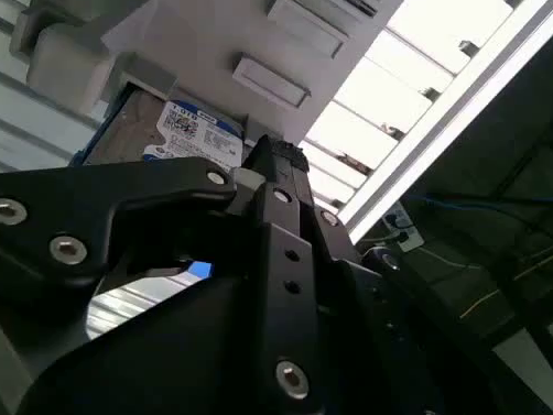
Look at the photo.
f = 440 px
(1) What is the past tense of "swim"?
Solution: The past tense of "swim" is "swam".
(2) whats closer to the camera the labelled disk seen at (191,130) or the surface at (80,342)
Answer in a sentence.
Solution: It looks like the surface at (80,342) is nearer.
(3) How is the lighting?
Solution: It is uneven, with a very bright, washed-out panel at the upper right and deep shadows elsewhere.
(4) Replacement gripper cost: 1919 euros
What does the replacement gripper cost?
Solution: The replacement gripper costs 1919 euros.
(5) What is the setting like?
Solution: It looks like an indoor workspace with pale, ridged surfaces and a dark area with cables to the right.
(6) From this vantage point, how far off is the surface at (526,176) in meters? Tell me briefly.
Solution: Depth: 1.325 metres.
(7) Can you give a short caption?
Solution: A black robotic gripper reaches toward a hard drive with a white and blue label.
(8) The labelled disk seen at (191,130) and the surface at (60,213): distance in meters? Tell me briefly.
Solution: ~0.213 metres
